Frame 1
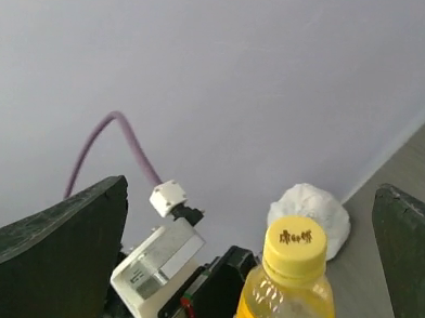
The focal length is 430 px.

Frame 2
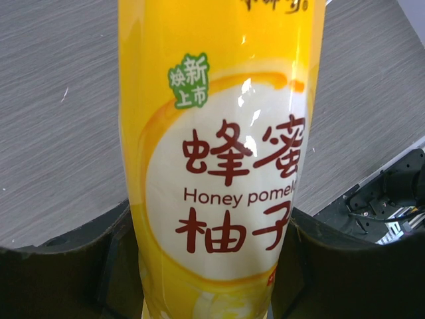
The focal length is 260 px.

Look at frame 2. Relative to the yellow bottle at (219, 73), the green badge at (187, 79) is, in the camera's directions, 0.008m to the left, 0.001m down and 0.001m forward.
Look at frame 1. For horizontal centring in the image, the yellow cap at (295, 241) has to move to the left.
